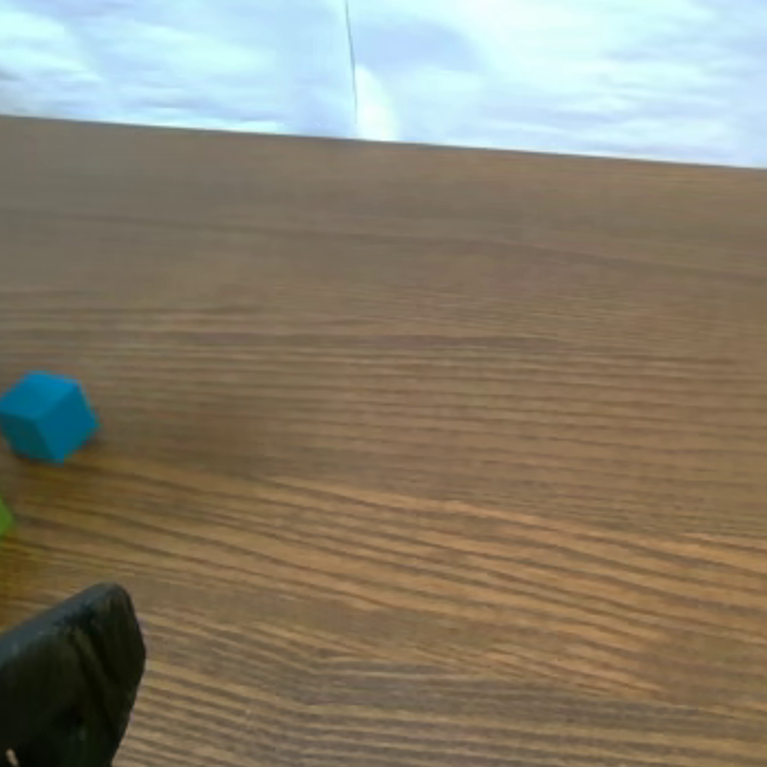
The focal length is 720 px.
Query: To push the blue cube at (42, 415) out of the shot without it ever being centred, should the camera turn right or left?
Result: Right
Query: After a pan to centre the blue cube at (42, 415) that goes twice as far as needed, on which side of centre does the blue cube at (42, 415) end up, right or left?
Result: Right
